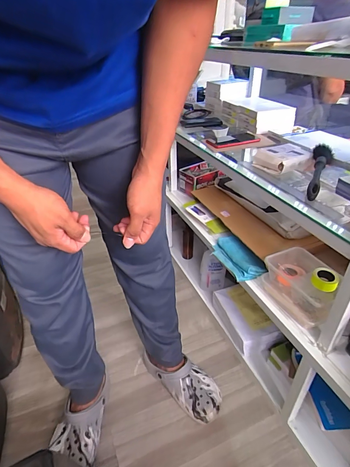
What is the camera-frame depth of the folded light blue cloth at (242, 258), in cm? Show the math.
Opposite edges: (219, 237), (256, 278)
True size across the view ≈ 15.5 cm
Size in the image = sqrt((256 - 219)^2 + (278 - 237)^2) = 55 px
Focal length ≈ 290 px
Distance = focal length * true size / size in the image = 290 * 15.5 / 55 = 81.7 cm
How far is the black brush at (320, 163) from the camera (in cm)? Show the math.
Opposite edges: (321, 144), (312, 201)
True size across the view ≈ 13.3 cm
Size in the image = sqrt((321 - 312)^2 + (201 - 144)^2) = 58 px
Distance = focal length * true size / size in the image = 290 * 13.3 / 58 = 66.5 cm
